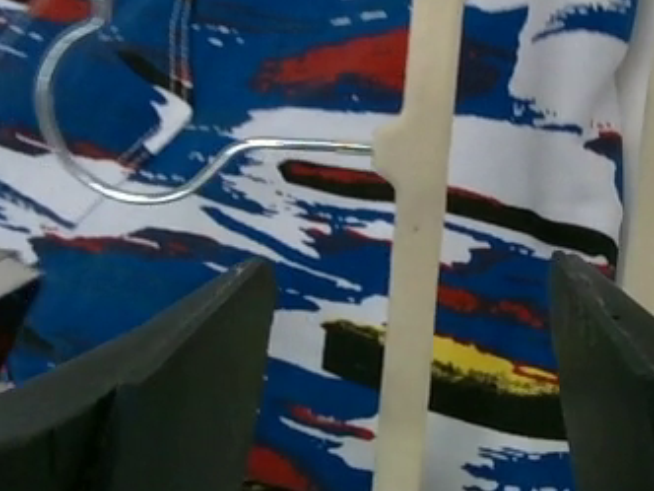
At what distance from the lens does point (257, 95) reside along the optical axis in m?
0.342

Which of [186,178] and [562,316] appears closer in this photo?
[562,316]

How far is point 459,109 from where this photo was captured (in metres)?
0.274

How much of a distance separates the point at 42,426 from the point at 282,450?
0.230m

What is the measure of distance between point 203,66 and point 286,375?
15.1cm

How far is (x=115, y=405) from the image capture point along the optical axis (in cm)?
8.5

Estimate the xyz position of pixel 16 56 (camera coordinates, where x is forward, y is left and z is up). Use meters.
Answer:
(0.439, 0.167, 0.103)

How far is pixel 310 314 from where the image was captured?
307 millimetres

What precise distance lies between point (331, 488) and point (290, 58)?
0.177 meters

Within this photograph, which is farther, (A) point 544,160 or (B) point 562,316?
(A) point 544,160

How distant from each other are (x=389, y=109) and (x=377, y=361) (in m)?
0.092

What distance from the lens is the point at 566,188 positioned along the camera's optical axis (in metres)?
0.242

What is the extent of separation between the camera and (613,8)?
235 mm

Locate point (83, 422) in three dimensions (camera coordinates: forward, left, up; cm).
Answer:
(7.9, 2.3, -1.7)

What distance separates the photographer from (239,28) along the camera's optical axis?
1.186ft

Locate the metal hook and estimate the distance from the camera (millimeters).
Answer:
(48,107), 411 millimeters

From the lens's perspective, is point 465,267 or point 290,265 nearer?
point 465,267

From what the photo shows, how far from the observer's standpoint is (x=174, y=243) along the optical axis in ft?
1.121
